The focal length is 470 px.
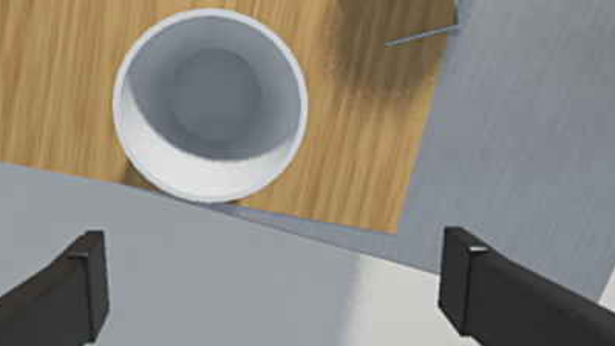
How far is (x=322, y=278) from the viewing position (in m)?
1.178

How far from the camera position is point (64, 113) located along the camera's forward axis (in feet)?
0.926

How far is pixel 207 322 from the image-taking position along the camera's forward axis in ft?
3.798

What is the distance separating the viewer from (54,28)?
0.269 m

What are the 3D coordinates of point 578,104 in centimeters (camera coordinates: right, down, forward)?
(18.0, -4.7, 34.0)

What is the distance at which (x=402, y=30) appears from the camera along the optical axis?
306 millimetres

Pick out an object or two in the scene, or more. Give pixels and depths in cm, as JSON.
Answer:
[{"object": "hex key", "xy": [433, 31], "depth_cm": 30.7}, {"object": "cup", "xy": [210, 105], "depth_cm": 29.3}]

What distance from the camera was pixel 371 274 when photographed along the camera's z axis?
119.6 centimetres

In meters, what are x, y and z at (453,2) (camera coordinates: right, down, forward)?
(0.091, -0.109, 0.307)

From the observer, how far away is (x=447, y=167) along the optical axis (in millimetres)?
336

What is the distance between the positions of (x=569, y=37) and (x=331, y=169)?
0.579 feet

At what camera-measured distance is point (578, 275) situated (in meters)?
0.373

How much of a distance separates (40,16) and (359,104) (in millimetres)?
208
